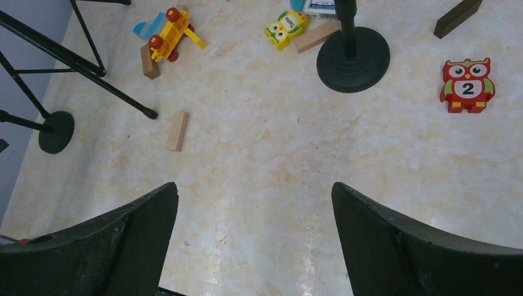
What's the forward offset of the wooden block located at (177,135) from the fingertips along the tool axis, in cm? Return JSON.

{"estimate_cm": 26.6}

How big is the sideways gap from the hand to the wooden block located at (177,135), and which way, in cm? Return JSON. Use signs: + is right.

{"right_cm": -15.5}

